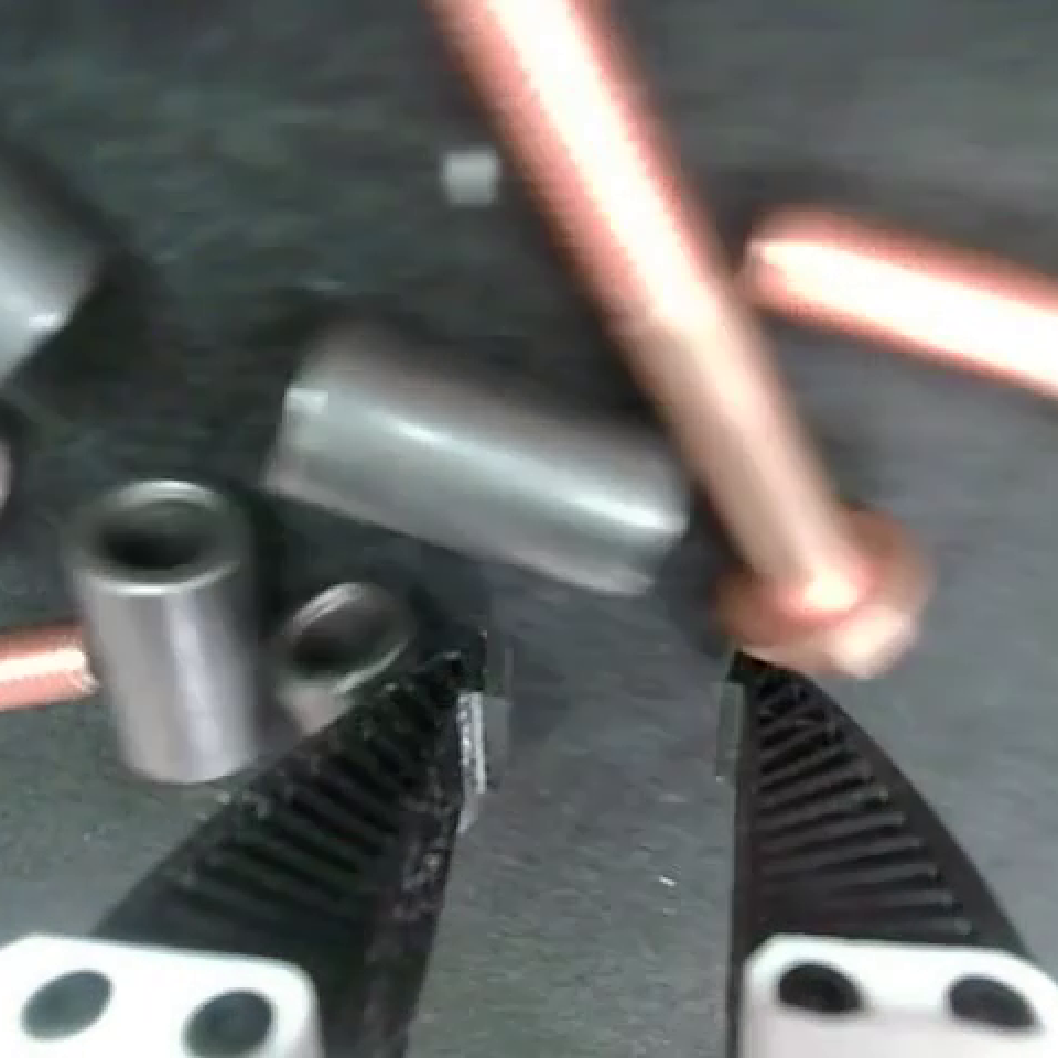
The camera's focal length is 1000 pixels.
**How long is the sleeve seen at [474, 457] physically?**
approx. 3.8 cm

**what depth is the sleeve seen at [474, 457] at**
approx. 8.8 cm

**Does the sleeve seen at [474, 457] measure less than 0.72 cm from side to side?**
no

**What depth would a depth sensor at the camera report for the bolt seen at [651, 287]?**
approx. 8.3 cm

